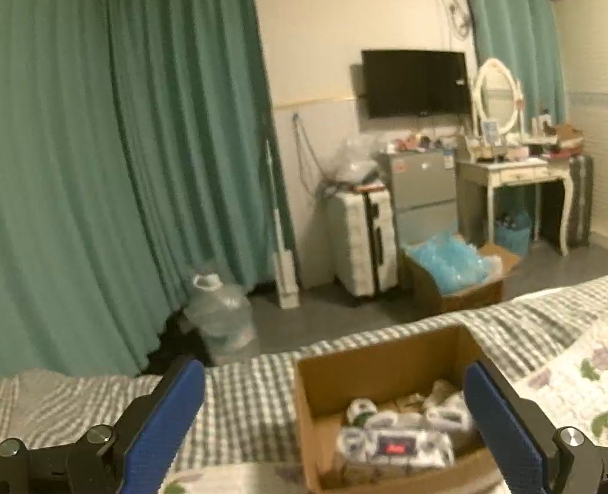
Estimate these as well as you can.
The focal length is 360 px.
> Straight-line distance, pixel (452, 143) to pixel (522, 145) in m? Digits only.
0.48
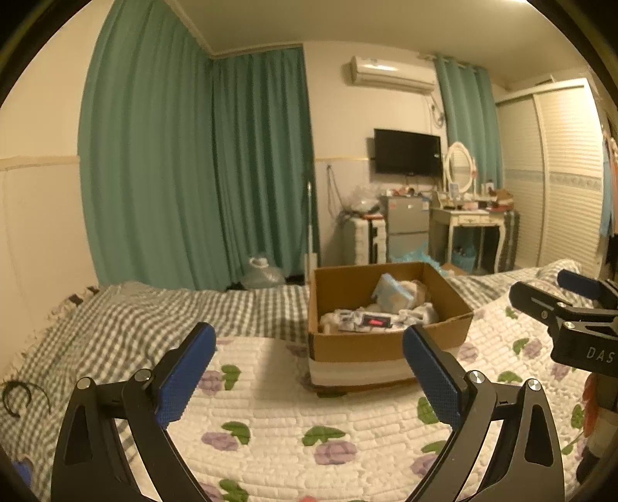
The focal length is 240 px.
> Straight-line distance, pixel (187, 78) to pixel (488, 341) in m? Digits only.
2.17
